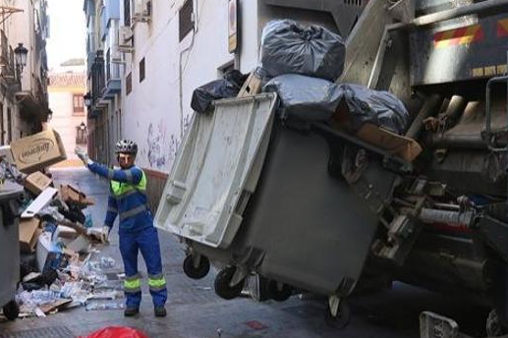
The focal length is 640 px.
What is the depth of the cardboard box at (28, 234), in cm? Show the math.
Endpoints: (29, 218), (29, 252)
Physical size ≈ 36.4 cm
Apparent size = 252 - 218 = 34 px
Depth = focal length · physical size / apparent size = 640 · 36.4 / 34 = 685.2 cm
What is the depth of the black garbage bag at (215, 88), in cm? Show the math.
Endpoints: (191, 107), (248, 75)
Physical size ≈ 41.8 cm
Apparent size = √((248 - 191)² + (107 - 75)²) = 65 px
Depth = focal length · physical size / apparent size = 640 · 41.8 / 65 = 411.6 cm
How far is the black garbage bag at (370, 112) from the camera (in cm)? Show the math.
Endpoints: (342, 94), (409, 119)
Physical size ≈ 38.8 cm
Apparent size = √((409 - 342)² + (119 - 94)²) = 72 px
Depth = focal length · physical size / apparent size = 640 · 38.8 / 72 = 344.9 cm
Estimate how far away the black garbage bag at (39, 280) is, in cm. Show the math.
Endpoints: (21, 283), (58, 276)
Physical size ≈ 36.7 cm
Apparent size = √((58 - 21)² + (283 - 276)²) = 38 px
Depth = focal length · physical size / apparent size = 640 · 36.7 / 38 = 618.1 cm
